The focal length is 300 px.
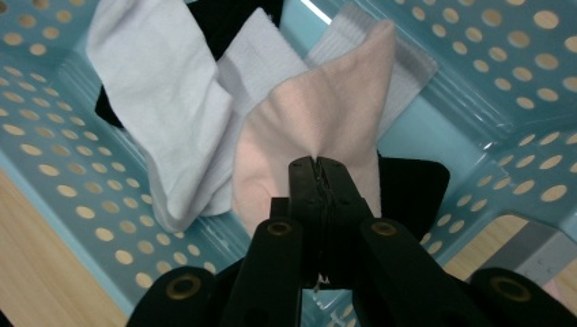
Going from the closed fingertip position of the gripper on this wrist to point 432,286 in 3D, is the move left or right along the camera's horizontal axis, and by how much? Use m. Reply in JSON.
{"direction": "right", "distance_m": 0.017}

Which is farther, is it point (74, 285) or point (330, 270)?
point (74, 285)

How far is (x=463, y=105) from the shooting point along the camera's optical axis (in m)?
0.179

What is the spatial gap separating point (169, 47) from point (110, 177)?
0.312 feet

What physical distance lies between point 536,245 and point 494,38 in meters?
0.096

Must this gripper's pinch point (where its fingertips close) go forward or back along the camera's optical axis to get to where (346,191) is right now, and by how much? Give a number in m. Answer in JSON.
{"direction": "back", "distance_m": 0.025}

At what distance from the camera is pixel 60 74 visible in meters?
0.225

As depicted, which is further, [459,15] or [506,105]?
[506,105]

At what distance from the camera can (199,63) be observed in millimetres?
183

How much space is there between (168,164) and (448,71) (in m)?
0.182

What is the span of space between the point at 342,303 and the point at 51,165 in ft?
0.600

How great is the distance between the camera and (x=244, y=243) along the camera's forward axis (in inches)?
7.89

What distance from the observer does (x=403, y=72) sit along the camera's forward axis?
181 mm

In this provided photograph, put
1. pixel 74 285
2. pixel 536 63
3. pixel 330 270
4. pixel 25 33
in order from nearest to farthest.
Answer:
pixel 330 270
pixel 536 63
pixel 25 33
pixel 74 285

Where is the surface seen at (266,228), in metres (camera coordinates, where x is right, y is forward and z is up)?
(-0.005, 0.073, -0.016)

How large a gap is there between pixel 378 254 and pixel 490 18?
0.132 m

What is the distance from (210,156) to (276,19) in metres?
0.101

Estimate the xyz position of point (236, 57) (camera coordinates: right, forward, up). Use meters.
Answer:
(-0.033, 0.193, 0.070)

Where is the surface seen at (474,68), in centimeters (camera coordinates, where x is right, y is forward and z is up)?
(10.5, 16.5, 5.4)

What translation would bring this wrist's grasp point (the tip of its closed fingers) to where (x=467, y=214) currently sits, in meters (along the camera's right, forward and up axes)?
(0.082, 0.036, -0.017)

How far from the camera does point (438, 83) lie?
0.595 feet

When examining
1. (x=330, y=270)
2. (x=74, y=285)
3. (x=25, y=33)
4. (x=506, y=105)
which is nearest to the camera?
(x=330, y=270)

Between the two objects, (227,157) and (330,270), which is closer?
(330,270)

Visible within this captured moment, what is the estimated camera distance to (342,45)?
18.7 centimetres

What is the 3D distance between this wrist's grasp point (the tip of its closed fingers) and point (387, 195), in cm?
8.3

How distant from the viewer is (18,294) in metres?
0.235

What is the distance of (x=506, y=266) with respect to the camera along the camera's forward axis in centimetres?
10.6
